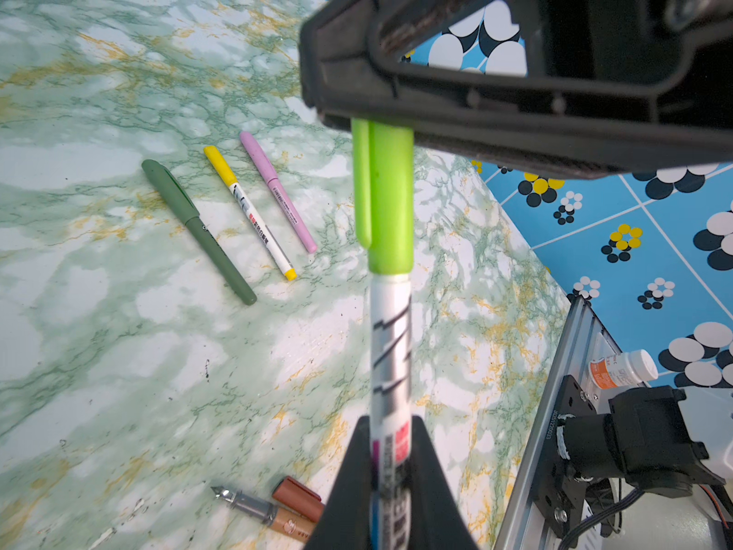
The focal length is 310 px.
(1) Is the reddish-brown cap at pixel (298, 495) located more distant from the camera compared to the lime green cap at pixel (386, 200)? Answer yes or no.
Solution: Yes
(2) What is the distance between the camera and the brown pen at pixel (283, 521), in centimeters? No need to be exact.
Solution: About 21cm from the camera.
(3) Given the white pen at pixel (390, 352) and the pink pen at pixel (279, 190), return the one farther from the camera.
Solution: That's the pink pen.
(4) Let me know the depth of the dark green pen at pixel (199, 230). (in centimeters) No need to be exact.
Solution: It's roughly 26cm from the lens.
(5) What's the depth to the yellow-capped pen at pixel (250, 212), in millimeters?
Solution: Somewhere near 289mm.
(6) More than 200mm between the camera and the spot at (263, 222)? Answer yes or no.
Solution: Yes
